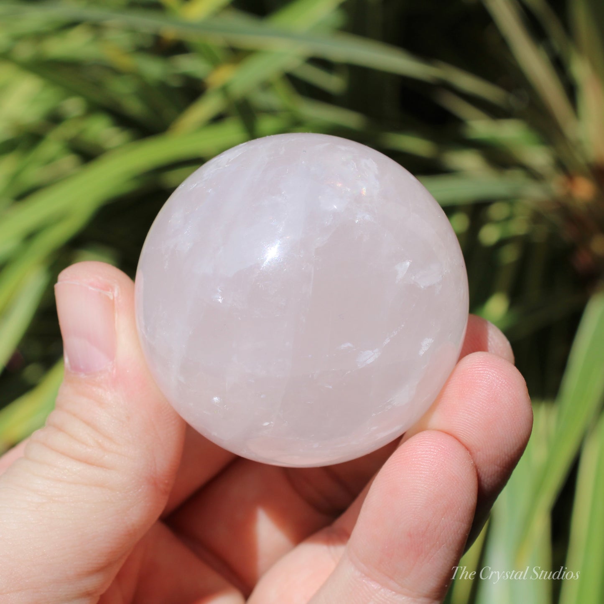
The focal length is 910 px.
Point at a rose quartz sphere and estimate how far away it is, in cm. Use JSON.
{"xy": [300, 301], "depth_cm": 14.5}
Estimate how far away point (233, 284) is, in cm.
14.7
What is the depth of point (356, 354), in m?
0.15
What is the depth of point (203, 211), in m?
0.15
